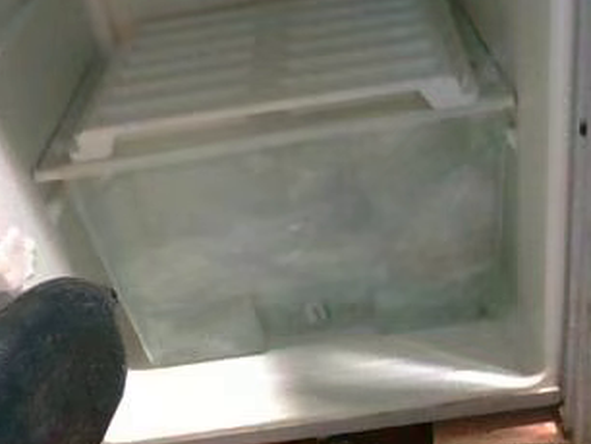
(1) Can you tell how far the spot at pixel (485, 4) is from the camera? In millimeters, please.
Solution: Approximately 639 mm.
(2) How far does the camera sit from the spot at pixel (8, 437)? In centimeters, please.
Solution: Roughly 6.8 cm from the viewpoint.
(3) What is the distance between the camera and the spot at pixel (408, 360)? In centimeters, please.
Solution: Close to 69.6 cm.
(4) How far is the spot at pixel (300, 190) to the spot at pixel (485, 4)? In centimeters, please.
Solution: Looks like 21.3 cm.
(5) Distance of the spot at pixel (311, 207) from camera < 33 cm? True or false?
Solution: false
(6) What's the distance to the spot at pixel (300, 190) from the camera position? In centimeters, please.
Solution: 64.2 cm or so.
